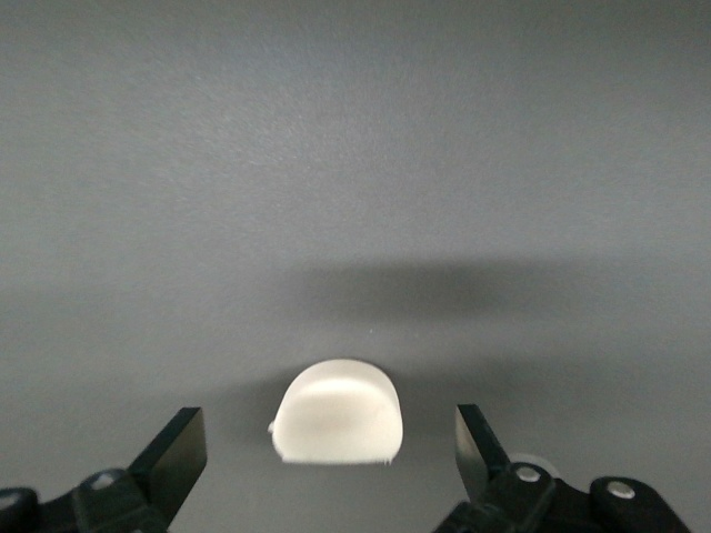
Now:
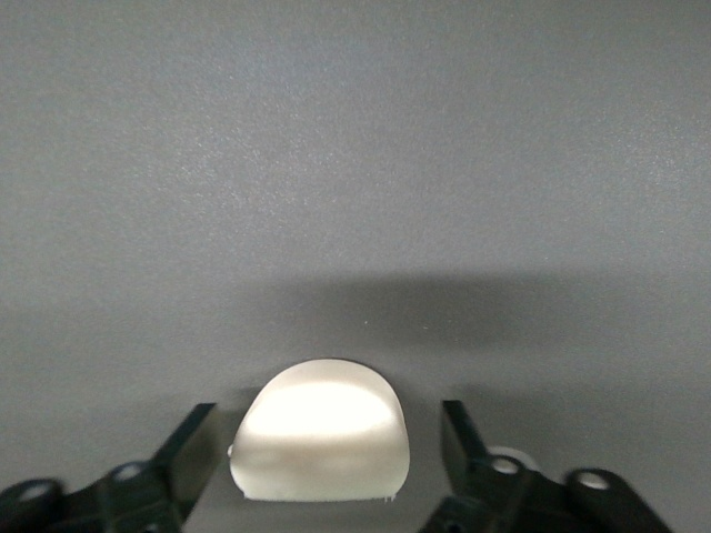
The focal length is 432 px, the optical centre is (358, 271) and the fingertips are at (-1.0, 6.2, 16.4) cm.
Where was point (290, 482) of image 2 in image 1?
[315, 451]
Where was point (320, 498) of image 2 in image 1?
[338, 461]
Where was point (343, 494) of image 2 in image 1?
[354, 459]
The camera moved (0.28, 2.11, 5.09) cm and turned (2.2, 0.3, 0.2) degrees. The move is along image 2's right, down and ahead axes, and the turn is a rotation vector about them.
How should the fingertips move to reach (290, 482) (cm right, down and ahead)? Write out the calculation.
In image 1: (315, 451)
Lens distortion: small
With the camera's turn undone = (315, 451) rotated by (-2.2, -0.3, -0.2) degrees = (313, 471)
Parallax in x = 313 − 290 = 23 px
Pixels from centre = 313 − 358 = -45 px
Depth = (focal length × move right − pixels from centre × move ahead) ÷ parallax = (432 × 0.28 − (-45) × 5.09) ÷ 23 = (120.96 − (-229.05)) ÷ 23 = 350.01 ÷ 23 = 15.2 cm
Right of the camera = (x − centre x) × depth ÷ focal length = (290 − 358) × 15.2 ÷ 432 = -2.4 cm
Down from the camera = (y − centre y) × depth ÷ focal length = (482 − 271) × 15.2 ÷ 432 = 7.4 cm
From the fingertips = (right, down, depth) − fingertips = (-2.4, 7.4, 15.2) − (-1.0, 6.2, 16.4) = (-1.4, 1.2, -1.2) cm
Would closing now pinch that exact spot? maybe
